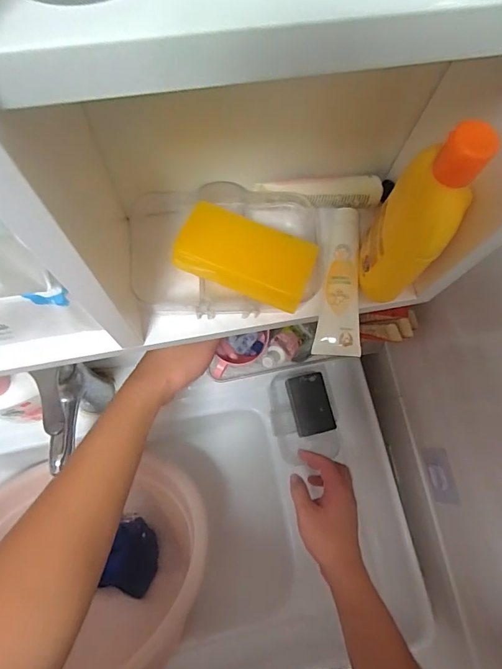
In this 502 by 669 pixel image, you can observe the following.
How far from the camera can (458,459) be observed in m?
0.48

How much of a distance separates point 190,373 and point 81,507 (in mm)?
151

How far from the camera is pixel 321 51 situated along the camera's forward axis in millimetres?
112

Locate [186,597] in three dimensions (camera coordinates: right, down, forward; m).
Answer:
(-0.072, 0.291, 0.474)

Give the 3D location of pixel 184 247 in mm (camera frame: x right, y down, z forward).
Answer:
(-44, -58, 285)

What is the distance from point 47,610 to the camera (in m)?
0.29

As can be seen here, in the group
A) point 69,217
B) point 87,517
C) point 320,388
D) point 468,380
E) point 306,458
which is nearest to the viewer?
point 69,217

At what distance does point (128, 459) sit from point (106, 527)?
0.06m

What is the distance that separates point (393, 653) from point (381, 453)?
0.25 metres

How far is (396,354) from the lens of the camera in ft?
1.95

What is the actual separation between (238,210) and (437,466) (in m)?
0.41

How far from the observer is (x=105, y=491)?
0.35m

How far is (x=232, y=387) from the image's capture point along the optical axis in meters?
0.70

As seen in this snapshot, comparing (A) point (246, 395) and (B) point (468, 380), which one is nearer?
(B) point (468, 380)

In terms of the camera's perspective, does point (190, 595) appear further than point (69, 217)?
Yes

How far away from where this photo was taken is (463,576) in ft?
1.68

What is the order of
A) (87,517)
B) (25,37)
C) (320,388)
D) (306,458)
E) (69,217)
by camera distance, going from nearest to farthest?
1. (25,37)
2. (69,217)
3. (87,517)
4. (306,458)
5. (320,388)

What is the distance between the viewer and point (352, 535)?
487 mm

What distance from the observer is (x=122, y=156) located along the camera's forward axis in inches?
11.05

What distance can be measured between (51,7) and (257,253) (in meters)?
0.21

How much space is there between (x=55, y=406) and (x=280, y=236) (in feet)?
0.99

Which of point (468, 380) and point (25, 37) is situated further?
point (468, 380)

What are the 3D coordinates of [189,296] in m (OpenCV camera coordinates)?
(-0.047, -0.029, 0.323)
